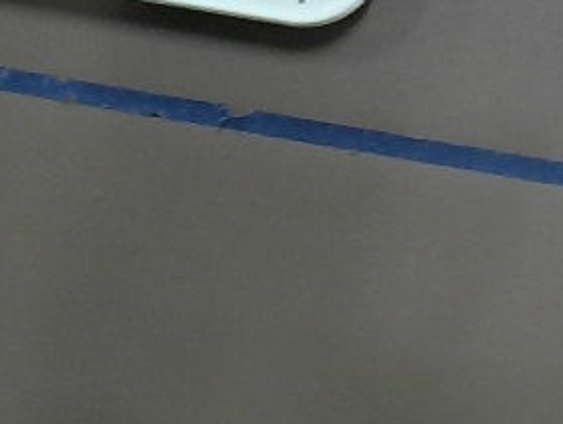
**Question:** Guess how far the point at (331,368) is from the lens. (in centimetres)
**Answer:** 38.2 cm.

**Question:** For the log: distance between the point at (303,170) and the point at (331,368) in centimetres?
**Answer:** 8.2 cm.

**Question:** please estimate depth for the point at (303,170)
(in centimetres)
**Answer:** 38.8 cm.

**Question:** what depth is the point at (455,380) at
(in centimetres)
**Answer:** 37.2 cm.

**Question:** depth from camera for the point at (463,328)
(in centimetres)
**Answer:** 37.3 cm.

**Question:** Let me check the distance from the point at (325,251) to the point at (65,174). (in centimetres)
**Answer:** 11.3 cm.

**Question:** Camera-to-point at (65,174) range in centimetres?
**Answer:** 40.7 cm.

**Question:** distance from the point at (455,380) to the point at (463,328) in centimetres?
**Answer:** 2.2 cm.

